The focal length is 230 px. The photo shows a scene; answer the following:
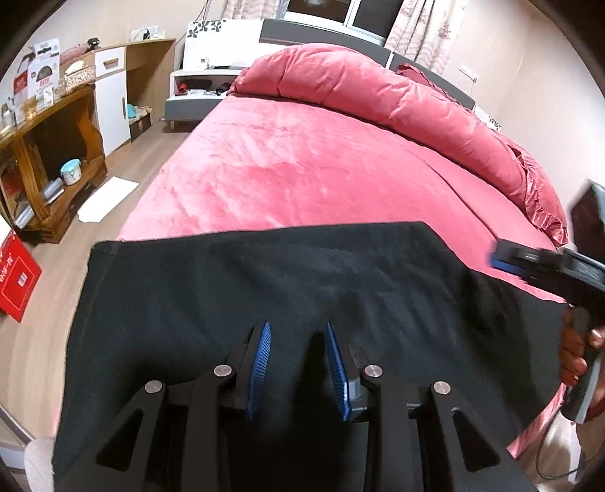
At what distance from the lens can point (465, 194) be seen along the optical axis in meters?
0.406

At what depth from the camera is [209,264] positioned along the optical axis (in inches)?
6.15

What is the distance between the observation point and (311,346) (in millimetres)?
134

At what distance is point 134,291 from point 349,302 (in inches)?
5.96

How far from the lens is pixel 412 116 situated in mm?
496

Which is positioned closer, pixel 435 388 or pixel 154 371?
pixel 435 388

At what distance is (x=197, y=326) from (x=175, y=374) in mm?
33

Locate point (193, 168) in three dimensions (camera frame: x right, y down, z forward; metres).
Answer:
(-0.138, -0.126, 0.267)

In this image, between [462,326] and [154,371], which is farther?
[462,326]

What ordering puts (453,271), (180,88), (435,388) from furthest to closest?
(180,88), (453,271), (435,388)

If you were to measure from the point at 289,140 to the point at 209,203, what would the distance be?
0.661 feet

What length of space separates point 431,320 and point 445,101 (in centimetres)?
78.6

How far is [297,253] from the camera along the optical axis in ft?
0.566

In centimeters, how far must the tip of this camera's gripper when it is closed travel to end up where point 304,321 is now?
1.4

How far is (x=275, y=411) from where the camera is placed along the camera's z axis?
4.26 inches

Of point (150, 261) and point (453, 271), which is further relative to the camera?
point (453, 271)

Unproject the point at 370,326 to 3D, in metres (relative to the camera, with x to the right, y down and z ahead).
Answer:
(0.050, 0.042, 0.150)

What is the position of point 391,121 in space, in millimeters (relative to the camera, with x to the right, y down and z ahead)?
(263, -400, 523)

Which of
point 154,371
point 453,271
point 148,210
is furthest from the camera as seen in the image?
point 148,210

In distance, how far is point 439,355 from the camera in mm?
144

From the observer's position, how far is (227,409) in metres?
0.061

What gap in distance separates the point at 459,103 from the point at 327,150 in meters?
2.047

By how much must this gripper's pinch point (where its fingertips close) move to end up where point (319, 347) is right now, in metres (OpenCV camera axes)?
(0.014, 0.016, 0.004)

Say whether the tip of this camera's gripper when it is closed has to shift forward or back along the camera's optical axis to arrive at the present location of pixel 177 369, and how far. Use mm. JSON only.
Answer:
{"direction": "back", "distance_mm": 20}

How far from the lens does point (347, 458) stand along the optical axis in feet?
0.306

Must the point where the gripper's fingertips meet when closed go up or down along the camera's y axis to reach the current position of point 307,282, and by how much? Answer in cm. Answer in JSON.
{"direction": "up", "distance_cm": 2.2}

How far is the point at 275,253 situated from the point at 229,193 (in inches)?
4.59
